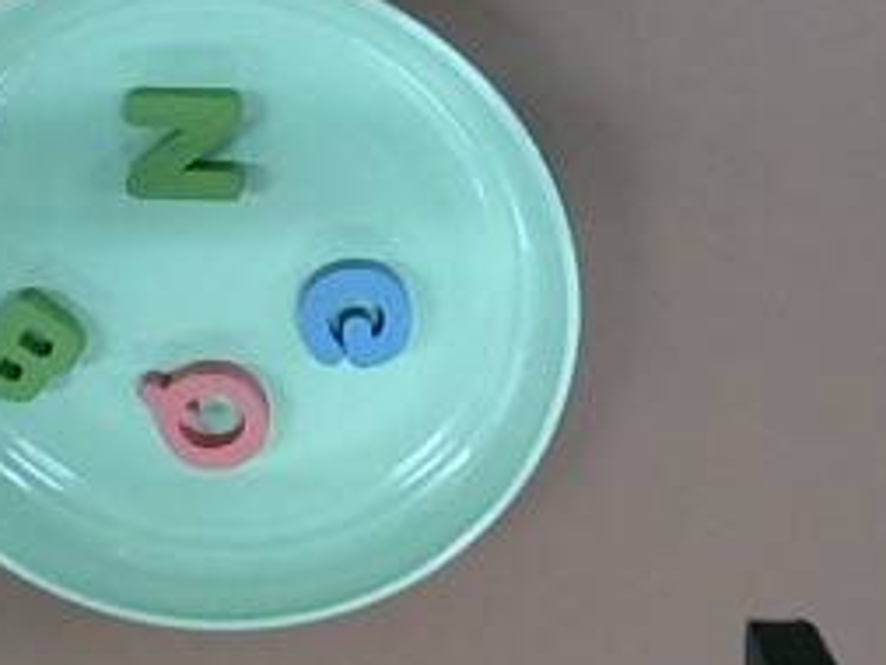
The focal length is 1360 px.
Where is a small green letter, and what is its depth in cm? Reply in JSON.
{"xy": [173, 169], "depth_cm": 36.5}
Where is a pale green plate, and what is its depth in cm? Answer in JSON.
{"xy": [383, 152], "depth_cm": 37.0}
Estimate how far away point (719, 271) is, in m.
0.384
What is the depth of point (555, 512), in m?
0.410
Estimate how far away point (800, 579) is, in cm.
41.7
